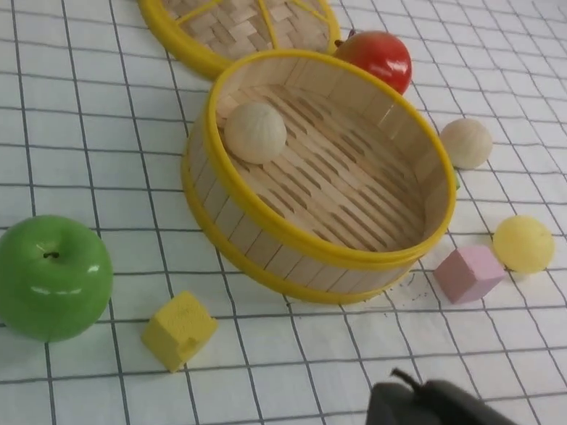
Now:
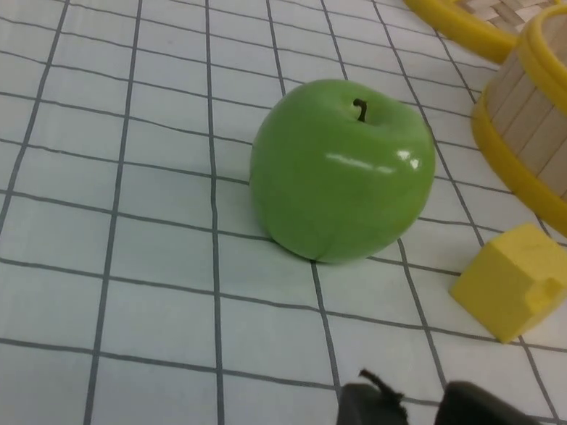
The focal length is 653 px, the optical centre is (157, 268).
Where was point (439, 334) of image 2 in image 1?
[128, 376]
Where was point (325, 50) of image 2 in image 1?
[67, 101]
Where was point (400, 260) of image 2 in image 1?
[109, 318]
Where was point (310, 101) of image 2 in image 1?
[17, 248]
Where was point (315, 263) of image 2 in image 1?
[46, 337]
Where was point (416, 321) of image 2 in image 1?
[114, 369]
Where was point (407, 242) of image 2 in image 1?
[114, 302]
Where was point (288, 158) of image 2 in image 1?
[6, 294]
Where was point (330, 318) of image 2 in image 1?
[55, 383]
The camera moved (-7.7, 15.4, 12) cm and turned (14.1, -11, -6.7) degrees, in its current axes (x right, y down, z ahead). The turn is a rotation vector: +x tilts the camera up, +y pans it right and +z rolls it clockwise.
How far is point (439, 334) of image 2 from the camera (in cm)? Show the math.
Same point in image 1: (128, 376)
Lens distortion: small
Without the rotation = (128, 376) rotated by (-14.1, 11, 6.7) degrees = (233, 557)
Shift in y = 557 - 334 = 223 px
Pixels from centre = 557 - 268 = 289 px
Depth = (focal length * move down - pixels from centre * move ahead) / shift = (653 * 15.4 - 289 * 12) / 223 = (10056.2 - 3468) / 223 = 6588.2 / 223 = 29.5 cm
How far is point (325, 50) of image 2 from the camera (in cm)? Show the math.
Same point in image 1: (67, 101)
Lens distortion: small
Without the rotation = (67, 101) rotated by (-14.1, 11, 6.7) degrees = (204, 264)
Shift in y = 264 - 50 = 214 px
Pixels from centre = 264 - 268 = -4 px
Depth = (focal length * move down - pixels from centre * move ahead) / shift = (653 * 15.4 - (-4) * 12) / 214 = (10056.2 - (-48)) / 214 = 10104.2 / 214 = 47.2 cm
